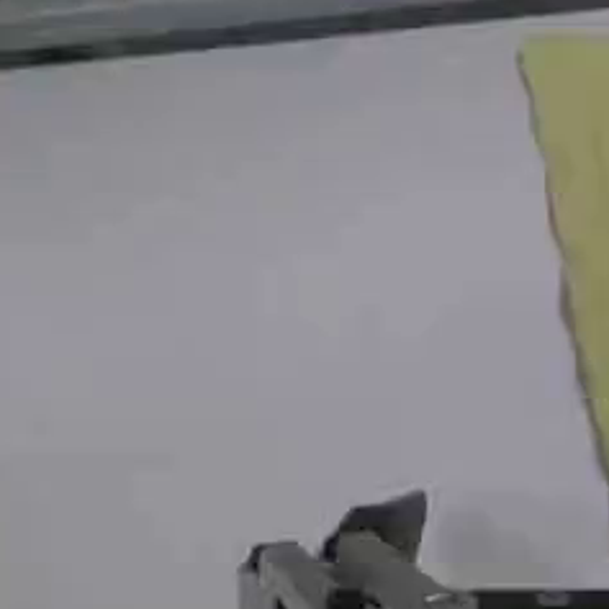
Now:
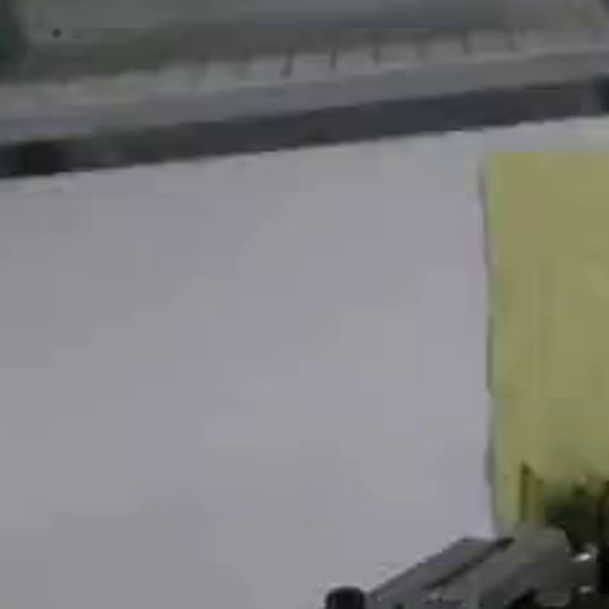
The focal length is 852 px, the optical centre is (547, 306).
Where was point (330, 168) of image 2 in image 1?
[367, 53]
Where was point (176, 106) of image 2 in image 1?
[205, 11]
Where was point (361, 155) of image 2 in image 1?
[397, 42]
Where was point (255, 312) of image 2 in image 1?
[302, 177]
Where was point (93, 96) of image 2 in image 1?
[123, 0]
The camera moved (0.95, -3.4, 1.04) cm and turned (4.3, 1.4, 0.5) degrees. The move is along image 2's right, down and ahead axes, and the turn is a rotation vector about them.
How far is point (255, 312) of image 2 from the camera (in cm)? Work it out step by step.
Match in image 1: (302, 177)
Lens distortion: small
Without the rotation = (302, 177) rotated by (-4.3, -1.4, -0.5) degrees = (281, 243)
Shift in y = 243 - 312 = -69 px
Pixels from centre = 243 - 306 = -63 px
Depth = (focal length * move down - pixels from centre * move ahead) / shift = (852 * (-3.4) - (-63) * 1.04) / (-69) = (-2896.8 - (-65.52)) / (-69) = -2831.28 / (-69) = 41.0 cm
